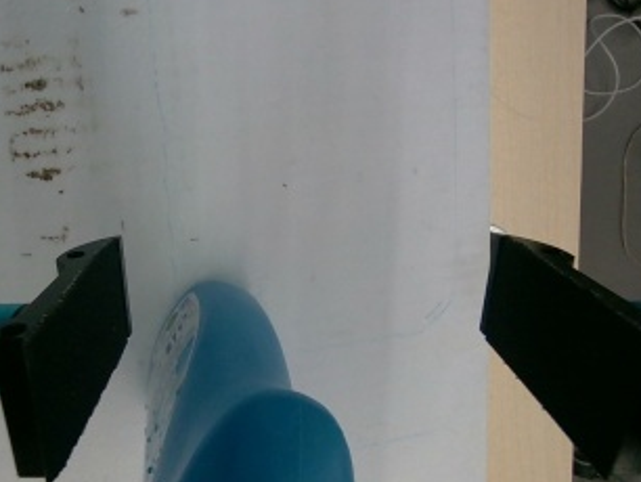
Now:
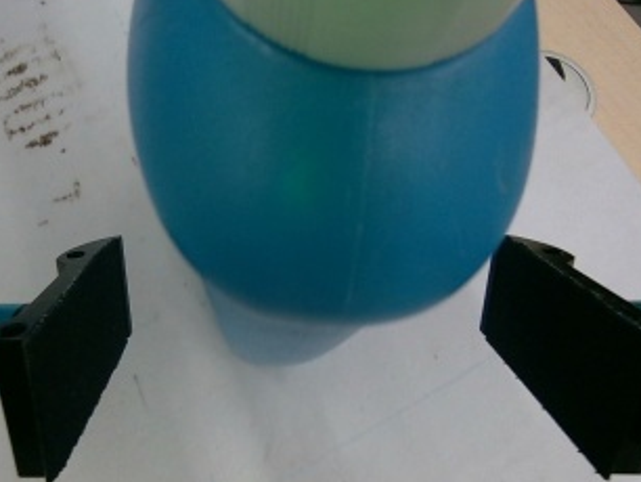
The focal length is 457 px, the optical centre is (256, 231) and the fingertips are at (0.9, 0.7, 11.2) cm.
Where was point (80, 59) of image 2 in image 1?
[102, 98]
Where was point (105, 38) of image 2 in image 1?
[134, 83]
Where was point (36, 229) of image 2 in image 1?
[19, 258]
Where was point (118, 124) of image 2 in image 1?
[119, 184]
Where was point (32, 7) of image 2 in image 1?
[68, 11]
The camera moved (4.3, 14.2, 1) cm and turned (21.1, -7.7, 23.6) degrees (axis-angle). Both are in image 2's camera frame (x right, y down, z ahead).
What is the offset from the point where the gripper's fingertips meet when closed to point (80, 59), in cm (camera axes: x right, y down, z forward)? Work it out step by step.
In image 1: (102, 98)
Lens distortion: small
With the camera's turn undone = (102, 98) rotated by (-21.1, 7.7, -23.6) degrees = (164, 324)
Disparity in y = 324 - 59 = 265 px
Pixels from centre = 324 - 231 = 93 px
Depth = (focal length * move down - pixels from centre * move ahead) / disparity = (457 * 14.2 - 93 * 1) / 265 = (6489.4 - 93) / 265 = 6396.4 / 265 = 24.1 cm
Right of the camera = (x - centre x) * depth / focal length = (80 - 256) * 24.1 / 457 = -9.3 cm
Down from the camera = (y - centre y) * depth / focal length = (59 - 231) * 24.1 / 457 = -9.1 cm
From the fingertips = (right, down, depth) - fingertips = (-9.3, -9.1, 24.1) - (0.9, 0.7, 11.2) = (-10.2, -9.8, 12.9) cm
Is that point where the fingertips would close? no
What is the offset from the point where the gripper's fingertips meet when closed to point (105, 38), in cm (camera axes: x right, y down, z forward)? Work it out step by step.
In image 1: (134, 83)
Lens distortion: small
With the camera's turn undone = (134, 83) rotated by (-21.1, 7.7, -23.6) degrees = (187, 298)
Disparity in y = 298 - 38 = 260 px
Pixels from centre = 298 - 231 = 67 px
Depth = (focal length * move down - pixels from centre * move ahead) / disparity = (457 * 14.2 - 67 * 1) / 260 = (6489.4 - 67) / 260 = 6422.4 / 260 = 24.7 cm
Right of the camera = (x - centre x) * depth / focal length = (105 - 256) * 24.7 / 457 = -8.2 cm
Down from the camera = (y - centre y) * depth / focal length = (38 - 231) * 24.7 / 457 = -10.4 cm
From the fingertips = (right, down, depth) - fingertips = (-8.2, -10.4, 24.7) - (0.9, 0.7, 11.2) = (-9.1, -11.1, 13.5) cm
Is that point where the fingertips would close? no
